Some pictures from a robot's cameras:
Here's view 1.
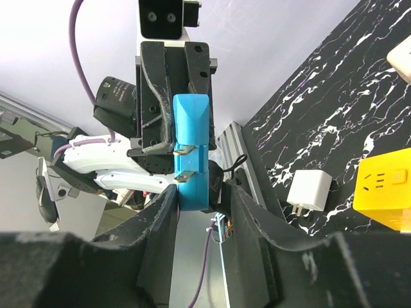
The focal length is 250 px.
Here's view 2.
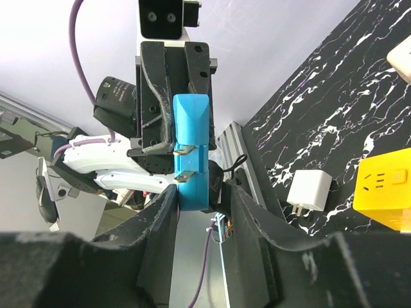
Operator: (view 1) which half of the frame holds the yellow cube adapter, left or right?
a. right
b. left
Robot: a.
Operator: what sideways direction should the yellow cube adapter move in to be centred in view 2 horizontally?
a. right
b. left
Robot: b.
